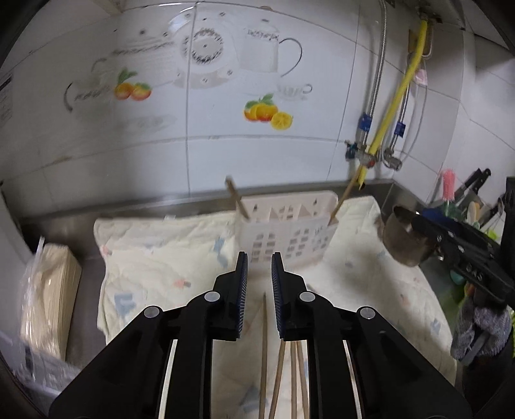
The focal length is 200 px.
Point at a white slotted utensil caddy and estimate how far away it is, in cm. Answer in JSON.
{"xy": [288, 224], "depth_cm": 29.5}
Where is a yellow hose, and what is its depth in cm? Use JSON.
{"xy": [379, 136], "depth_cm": 42.8}
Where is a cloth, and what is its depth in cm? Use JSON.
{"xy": [147, 255], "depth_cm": 34.3}
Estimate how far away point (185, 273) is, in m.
0.346
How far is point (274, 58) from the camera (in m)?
0.273
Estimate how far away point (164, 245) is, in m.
0.359
